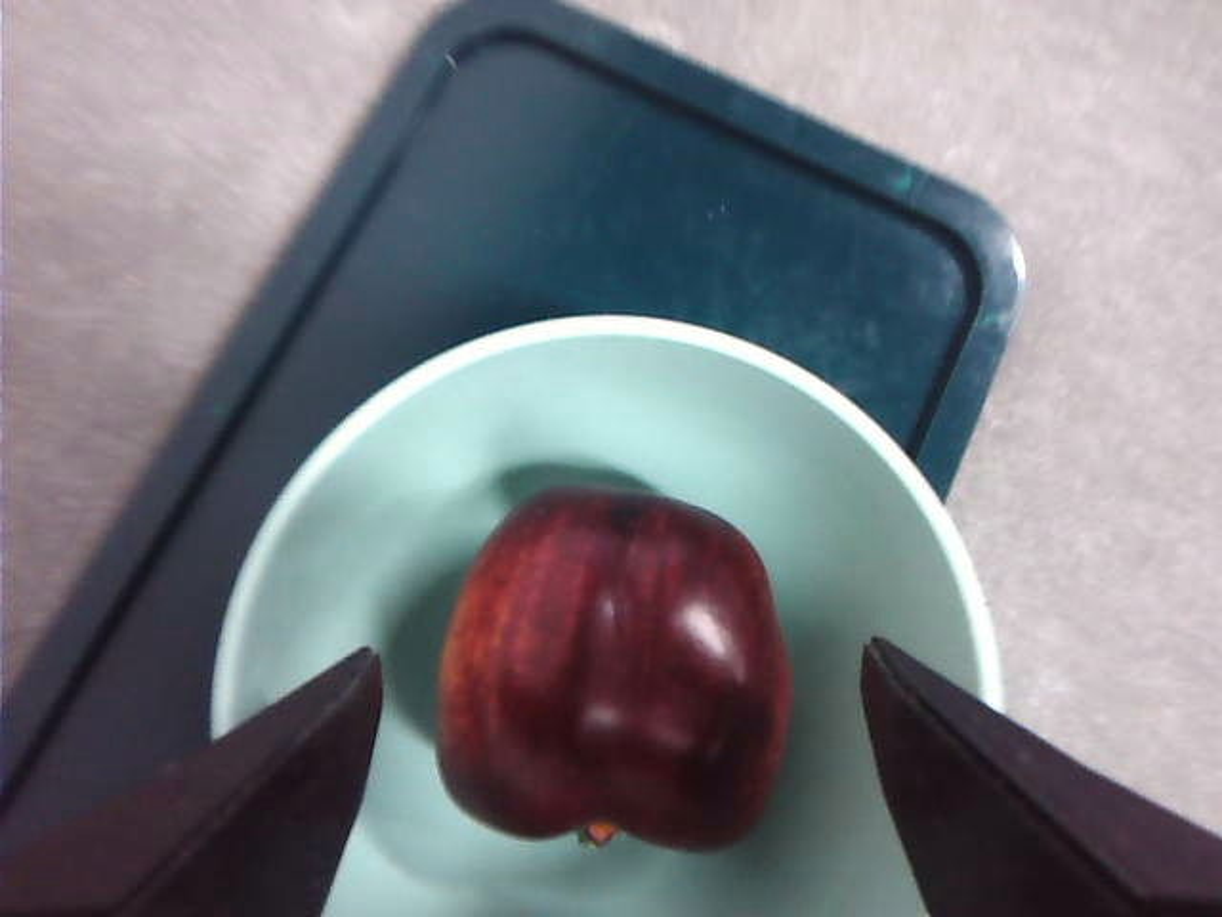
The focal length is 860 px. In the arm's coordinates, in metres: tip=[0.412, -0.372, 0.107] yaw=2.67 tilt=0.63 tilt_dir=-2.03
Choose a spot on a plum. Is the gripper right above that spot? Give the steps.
Plum: at (615, 671)
Spot straight below the gripper: (632, 672)
Gap right in the image ≈ -0.003 m
Gap up in the image ≈ 0.000 m
Image right, in the arm's axes = (cos(yaw), sin(yaw)) = (cos(2.67), sin(2.67)) = (-0.891, 0.454)
Image up, in the arm's axes = (-sin(yaw), cos(yaw)) = (-0.454, -0.891)
Move = gap right × image right + gap up × image up = -0.003 × (-0.891, 0.454) + 0.000 × (-0.454, -0.891) = (0.003, -0.001) m
Target = tip + move = (0.412, -0.372) + (0.003, -0.001) = (0.415, -0.373) m
Length of the move = √(0.003² + (-0.001)²) = 0.003 m
Lined up (within 0.02 m)? 0.003 < 0.02, so yes
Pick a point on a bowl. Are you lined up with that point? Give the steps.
Bowl: at (327, 553)
Spot straight below the gripper: (632, 672)
Gap right in the image ≈ -0.056 m
Gap up in the image ≈ 0.021 m
Image right, in the arm's axes = (cos(yaw), sin(yaw)) = (cos(2.67), sin(2.67)) = (-0.891, 0.454)
Image up, in the arm's axes = (-sin(yaw), cos(yaw)) = (-0.454, -0.891)
Move = gap right × image right + gap up × image up = -0.056 × (-0.891, 0.454) + 0.021 × (-0.454, -0.891) = (0.040, -0.044) m
Target = tip + move = (0.412, -0.372) + (0.040, -0.044) = (0.452, -0.416) m
Length of the move = √(0.040² + (-0.044)²) = 0.059 m
Lined up (within 0.02 m)? 0.059 ≥ 0.02, so no
